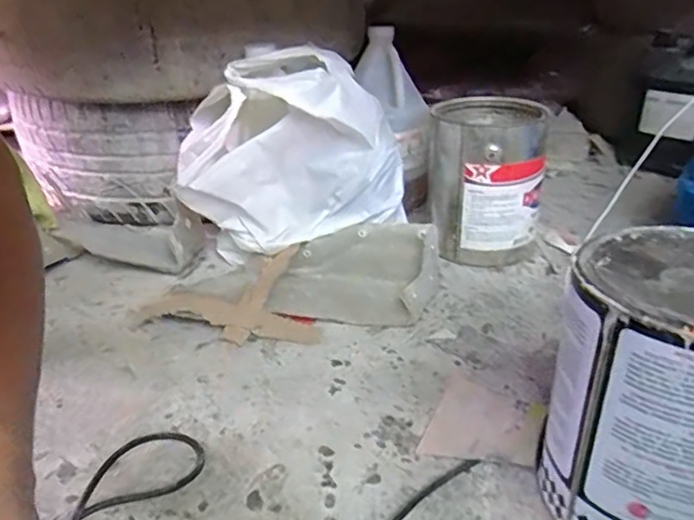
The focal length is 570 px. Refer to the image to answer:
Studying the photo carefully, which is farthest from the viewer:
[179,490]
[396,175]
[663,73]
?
[663,73]

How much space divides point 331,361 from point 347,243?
194 millimetres

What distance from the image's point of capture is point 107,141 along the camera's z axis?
0.872 metres

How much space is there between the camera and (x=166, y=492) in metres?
0.484

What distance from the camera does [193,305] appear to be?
695 mm

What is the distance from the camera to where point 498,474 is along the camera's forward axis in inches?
19.23

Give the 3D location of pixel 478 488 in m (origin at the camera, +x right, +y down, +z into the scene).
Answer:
(0.111, 0.194, 0.481)

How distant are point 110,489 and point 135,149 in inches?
21.63

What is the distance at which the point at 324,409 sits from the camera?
1.877ft

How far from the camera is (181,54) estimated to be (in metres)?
0.758

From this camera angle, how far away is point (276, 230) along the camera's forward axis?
802 mm

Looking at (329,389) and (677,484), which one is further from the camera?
(329,389)

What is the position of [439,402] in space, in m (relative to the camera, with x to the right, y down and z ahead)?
(0.093, 0.143, 0.571)

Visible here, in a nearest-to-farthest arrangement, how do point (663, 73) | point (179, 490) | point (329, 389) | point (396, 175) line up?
point (179, 490), point (329, 389), point (396, 175), point (663, 73)

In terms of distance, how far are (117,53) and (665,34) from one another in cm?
105.7

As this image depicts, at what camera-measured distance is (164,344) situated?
2.188ft

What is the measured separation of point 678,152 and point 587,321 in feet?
2.845

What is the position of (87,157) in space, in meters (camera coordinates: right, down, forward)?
(-0.401, -0.158, 0.880)

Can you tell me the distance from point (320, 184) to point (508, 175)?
250mm

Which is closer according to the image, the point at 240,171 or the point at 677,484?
the point at 677,484

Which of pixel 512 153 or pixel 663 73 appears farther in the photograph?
pixel 663 73

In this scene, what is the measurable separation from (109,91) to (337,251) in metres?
0.380

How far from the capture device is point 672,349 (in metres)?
0.327
